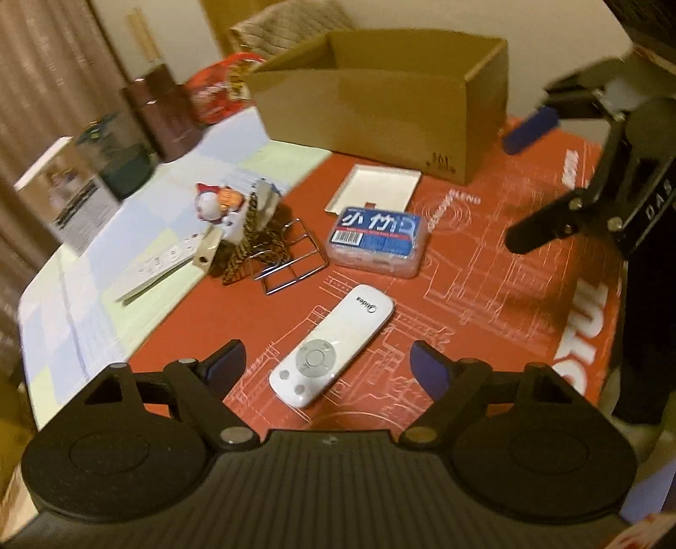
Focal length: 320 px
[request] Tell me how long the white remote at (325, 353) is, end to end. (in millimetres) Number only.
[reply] 118
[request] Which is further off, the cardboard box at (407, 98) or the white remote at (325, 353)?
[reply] cardboard box
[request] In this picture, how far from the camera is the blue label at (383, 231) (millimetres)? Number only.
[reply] 276
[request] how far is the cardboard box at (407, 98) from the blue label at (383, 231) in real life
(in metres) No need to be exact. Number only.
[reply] 0.14
